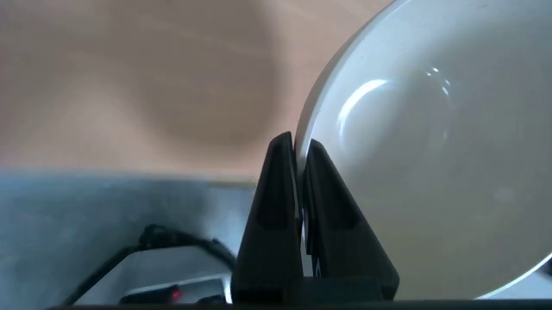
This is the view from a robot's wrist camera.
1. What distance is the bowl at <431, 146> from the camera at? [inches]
6.7 in
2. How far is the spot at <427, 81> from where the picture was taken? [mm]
156 mm
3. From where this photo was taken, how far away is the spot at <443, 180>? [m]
0.171 m
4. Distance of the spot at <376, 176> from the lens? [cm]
17.0 cm
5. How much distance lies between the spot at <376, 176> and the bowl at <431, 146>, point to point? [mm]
39 mm
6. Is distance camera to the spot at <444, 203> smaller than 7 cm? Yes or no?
no
